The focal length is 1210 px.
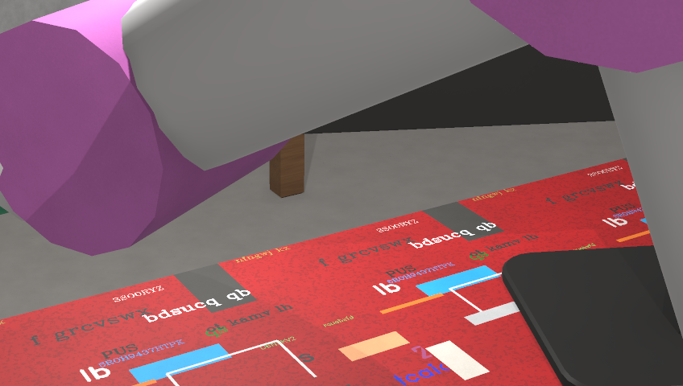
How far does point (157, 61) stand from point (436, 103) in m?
0.238

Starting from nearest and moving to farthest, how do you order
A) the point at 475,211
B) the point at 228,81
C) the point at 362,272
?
the point at 228,81 → the point at 362,272 → the point at 475,211

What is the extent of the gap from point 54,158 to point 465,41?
0.220m

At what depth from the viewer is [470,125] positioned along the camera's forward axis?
678mm

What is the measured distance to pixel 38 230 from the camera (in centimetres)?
53.7

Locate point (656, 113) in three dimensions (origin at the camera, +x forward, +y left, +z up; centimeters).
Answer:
(31.4, -8.1, 2.0)

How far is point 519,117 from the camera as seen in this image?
68.1cm

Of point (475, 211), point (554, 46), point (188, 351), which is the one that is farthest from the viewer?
point (475, 211)

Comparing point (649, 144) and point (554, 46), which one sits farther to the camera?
point (649, 144)

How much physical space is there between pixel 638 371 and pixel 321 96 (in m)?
0.348

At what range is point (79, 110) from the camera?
0.498 m

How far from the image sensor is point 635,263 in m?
0.809

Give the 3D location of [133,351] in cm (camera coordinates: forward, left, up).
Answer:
(71.8, 12.3, -9.4)

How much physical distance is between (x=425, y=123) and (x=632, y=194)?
318mm

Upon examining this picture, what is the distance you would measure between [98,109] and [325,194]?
1.994 metres

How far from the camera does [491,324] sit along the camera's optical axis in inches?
29.65

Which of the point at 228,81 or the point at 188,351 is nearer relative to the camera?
the point at 228,81

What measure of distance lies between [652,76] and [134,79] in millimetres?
235

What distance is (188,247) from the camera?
226.0cm

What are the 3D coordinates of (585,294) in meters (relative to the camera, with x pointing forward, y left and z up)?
(0.769, -0.154, -0.065)

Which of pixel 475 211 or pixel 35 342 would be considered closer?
pixel 35 342

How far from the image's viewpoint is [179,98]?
464mm

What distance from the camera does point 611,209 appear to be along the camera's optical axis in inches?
35.77
